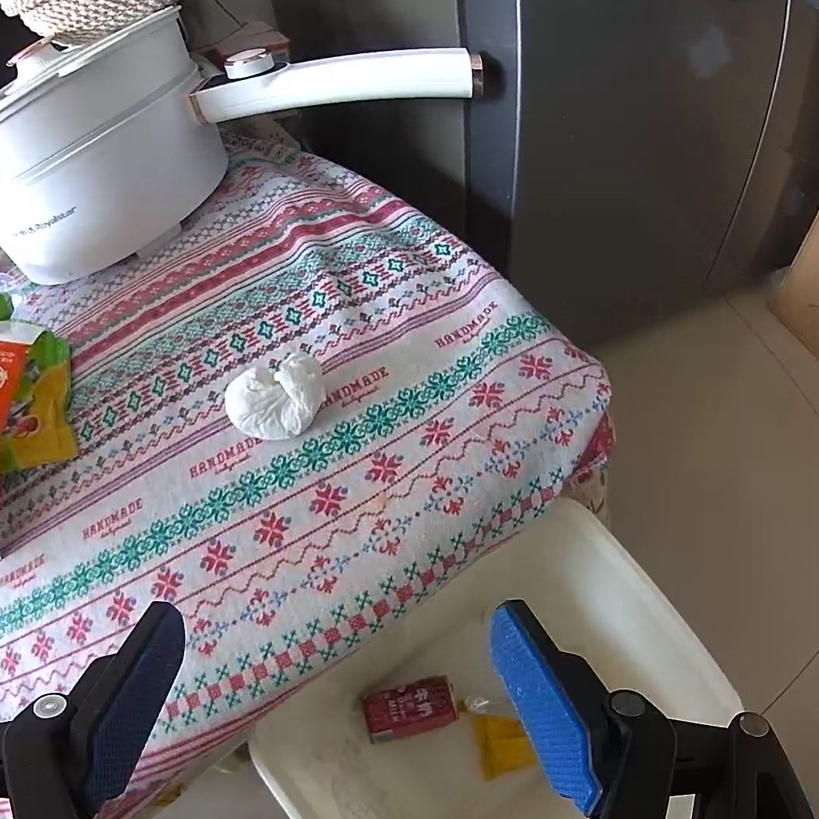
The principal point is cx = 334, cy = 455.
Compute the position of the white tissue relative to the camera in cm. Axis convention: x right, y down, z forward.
(-3.2, -3.4, 21.3)

